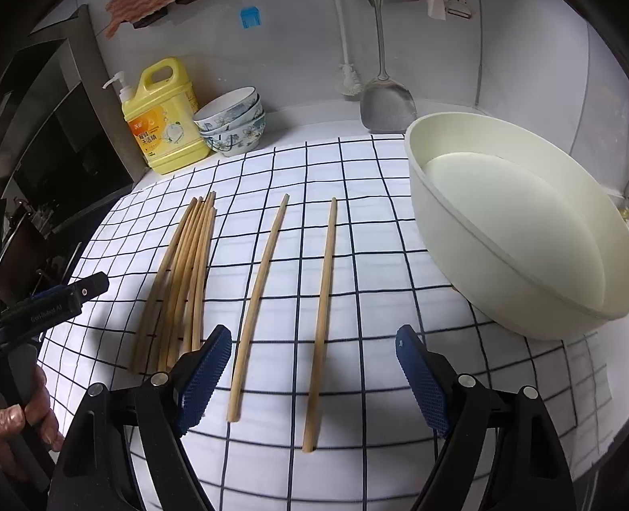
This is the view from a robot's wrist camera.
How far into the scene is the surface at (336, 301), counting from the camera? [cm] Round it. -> Maybe 19 centimetres.
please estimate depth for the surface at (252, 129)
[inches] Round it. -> Around 14 inches.
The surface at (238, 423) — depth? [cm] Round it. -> I'd estimate 14 centimetres.
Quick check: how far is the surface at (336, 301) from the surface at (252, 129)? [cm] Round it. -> The distance is about 31 centimetres.
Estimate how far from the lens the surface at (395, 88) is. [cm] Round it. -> Roughly 31 centimetres.
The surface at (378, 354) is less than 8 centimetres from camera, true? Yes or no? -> no
